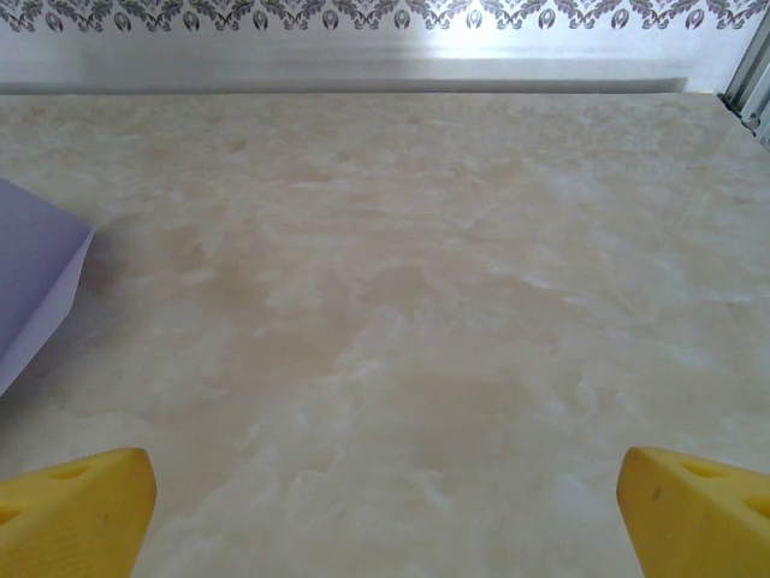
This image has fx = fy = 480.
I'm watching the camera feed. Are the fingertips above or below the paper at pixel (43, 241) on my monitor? below
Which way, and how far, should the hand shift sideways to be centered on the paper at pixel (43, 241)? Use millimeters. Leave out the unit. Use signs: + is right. -177
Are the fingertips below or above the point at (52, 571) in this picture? above
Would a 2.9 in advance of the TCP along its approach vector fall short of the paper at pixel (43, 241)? yes
